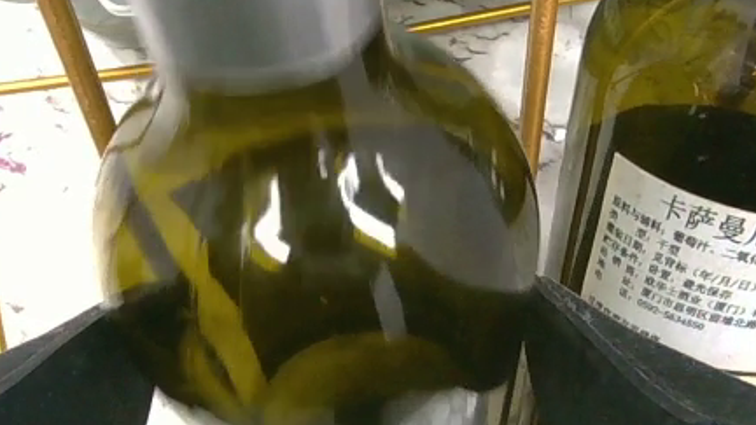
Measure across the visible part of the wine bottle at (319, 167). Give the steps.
Physical size ~ 6.6 cm
Edges: (99, 191), (518, 146)
Size in pixels = sqrt((518 - 99)**2 + (191 - 146)**2) = 421 px
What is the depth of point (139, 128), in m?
0.101
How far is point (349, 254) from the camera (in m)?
0.093
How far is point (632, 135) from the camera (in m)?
0.125
